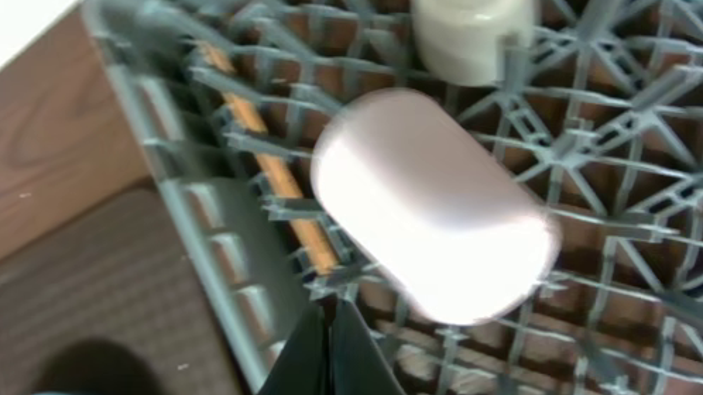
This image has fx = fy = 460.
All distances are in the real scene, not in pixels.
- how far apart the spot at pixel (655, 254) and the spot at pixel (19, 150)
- 57cm
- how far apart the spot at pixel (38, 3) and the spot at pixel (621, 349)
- 57cm
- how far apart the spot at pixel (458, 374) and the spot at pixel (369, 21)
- 26cm
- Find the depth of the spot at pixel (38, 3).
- 42cm
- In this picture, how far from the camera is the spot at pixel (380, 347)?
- 34cm
